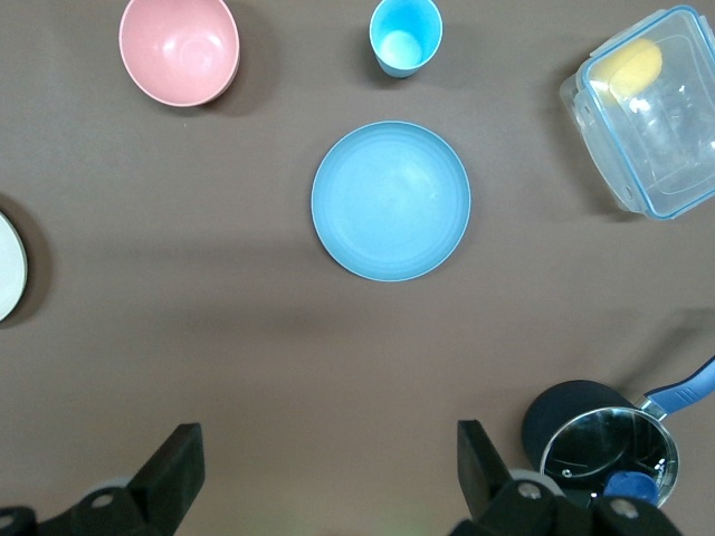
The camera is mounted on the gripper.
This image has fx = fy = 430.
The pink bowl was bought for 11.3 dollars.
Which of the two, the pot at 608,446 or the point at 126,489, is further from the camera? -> the pot at 608,446
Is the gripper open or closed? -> The gripper is open.
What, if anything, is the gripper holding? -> Nothing
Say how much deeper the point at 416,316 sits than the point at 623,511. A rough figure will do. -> around 50 centimetres
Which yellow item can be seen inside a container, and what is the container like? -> A rounded yellow object in a clear, blue-rimmed container
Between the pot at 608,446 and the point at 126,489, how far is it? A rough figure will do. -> around 62 centimetres
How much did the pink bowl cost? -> The pink bowl cost 11.3 dollars.
